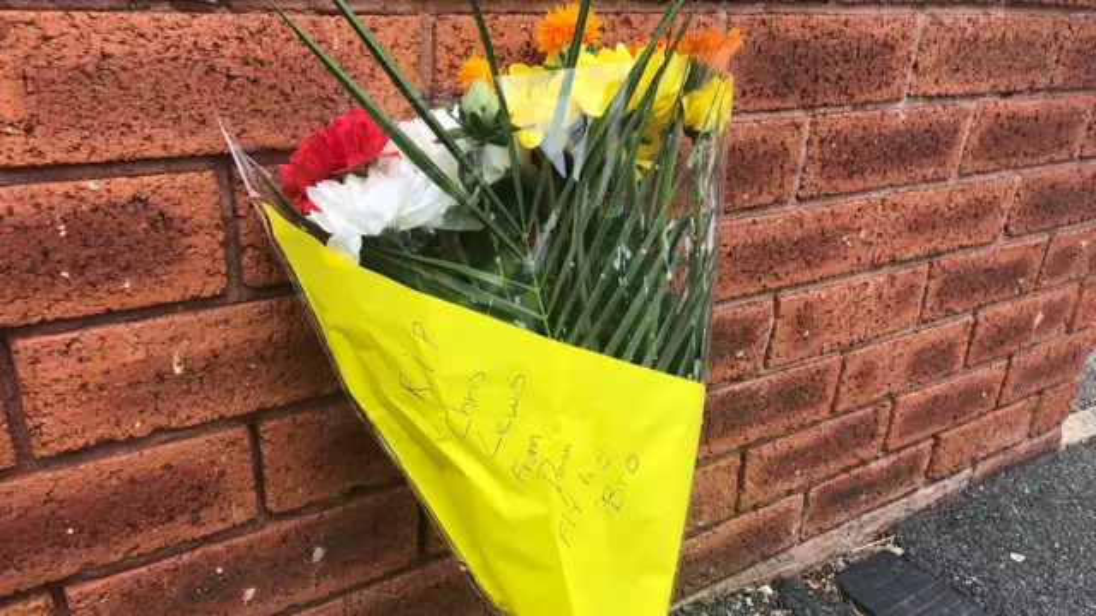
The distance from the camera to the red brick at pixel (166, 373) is 643 mm.
